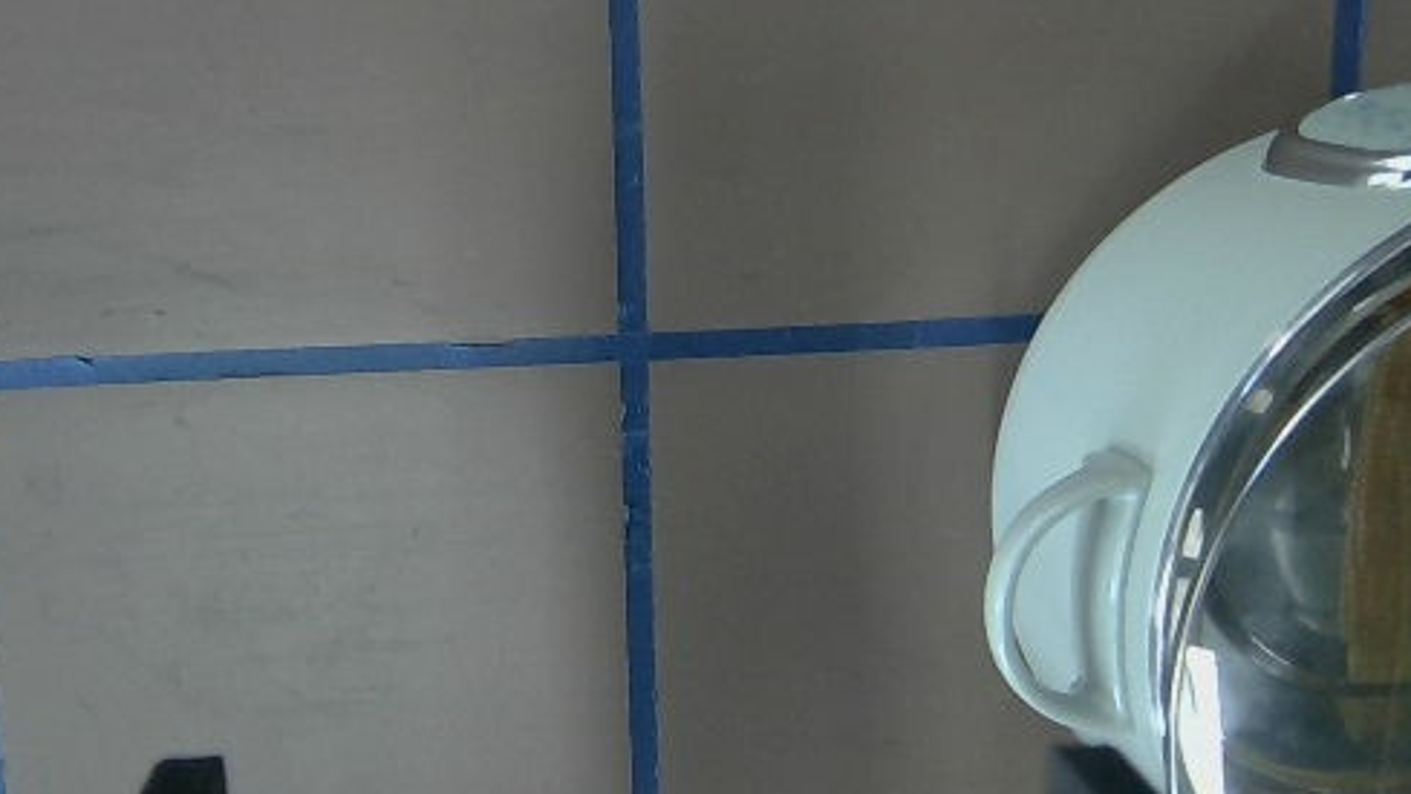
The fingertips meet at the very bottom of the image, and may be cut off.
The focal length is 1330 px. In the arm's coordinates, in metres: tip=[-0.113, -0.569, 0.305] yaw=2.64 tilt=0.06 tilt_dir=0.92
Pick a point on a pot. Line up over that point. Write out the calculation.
Pot: pixel (1216, 454)
Spot straight below the gripper: (566, 322)
Error right in the image ≈ 0.157 m
Error up in the image ≈ -0.009 m
Image right, in the arm's axes = (cos(yaw), sin(yaw)) = (cos(2.64), sin(2.64)) = (-0.877, 0.481)
Image up, in the arm's axes = (-sin(yaw), cos(yaw)) = (-0.481, -0.877)
Move = error right · image right + error up · image up = 0.157 · (-0.877, 0.481) + (-0.009) · (-0.481, -0.877) = (-0.133, 0.083) m
Goal = tip + move = (-0.113, -0.569) + (-0.133, 0.083) = (-0.246, -0.486) m
Length of the move = √((-0.133)² + 0.083²) = 0.157 m
Lined up to begin with (within 0.02 m)? 0.157 ≥ 0.02, so no
